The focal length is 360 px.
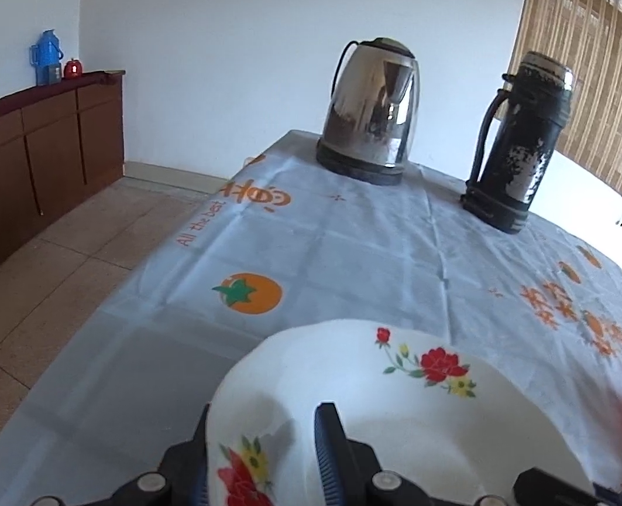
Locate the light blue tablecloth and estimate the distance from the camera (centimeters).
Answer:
[340, 252], 38.5 centimeters

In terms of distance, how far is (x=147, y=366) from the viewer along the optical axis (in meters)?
0.215

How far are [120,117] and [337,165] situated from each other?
207.0cm

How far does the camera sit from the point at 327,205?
18.75 inches

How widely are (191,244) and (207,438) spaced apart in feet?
0.907

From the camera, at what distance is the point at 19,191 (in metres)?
1.371

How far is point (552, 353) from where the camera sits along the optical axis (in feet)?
1.083

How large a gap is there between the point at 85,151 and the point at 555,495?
2364 mm

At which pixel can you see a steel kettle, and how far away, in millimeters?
(369,111), 546 millimeters

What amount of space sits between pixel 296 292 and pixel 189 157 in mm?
2080

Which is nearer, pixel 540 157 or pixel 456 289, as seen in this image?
pixel 456 289

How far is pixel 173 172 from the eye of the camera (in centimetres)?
221.2

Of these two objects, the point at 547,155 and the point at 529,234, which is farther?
the point at 529,234

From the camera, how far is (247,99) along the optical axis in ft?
6.173

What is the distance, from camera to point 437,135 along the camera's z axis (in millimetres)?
1731

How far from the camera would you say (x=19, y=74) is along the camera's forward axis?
143.6cm

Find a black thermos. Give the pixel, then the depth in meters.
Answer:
(524, 140), 0.500 meters

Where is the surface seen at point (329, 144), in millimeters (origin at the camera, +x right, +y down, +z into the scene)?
(34, -187, 598)

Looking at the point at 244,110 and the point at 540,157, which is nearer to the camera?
the point at 540,157

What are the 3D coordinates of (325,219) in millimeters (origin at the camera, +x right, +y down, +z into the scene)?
(18, -41, 439)
